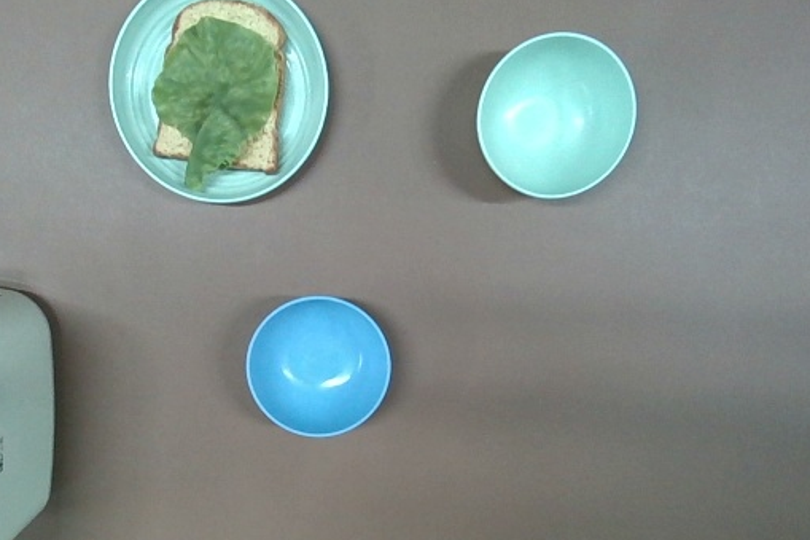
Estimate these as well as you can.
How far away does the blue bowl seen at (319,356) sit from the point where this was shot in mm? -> Around 619mm.
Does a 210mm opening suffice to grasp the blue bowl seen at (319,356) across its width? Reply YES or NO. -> YES.
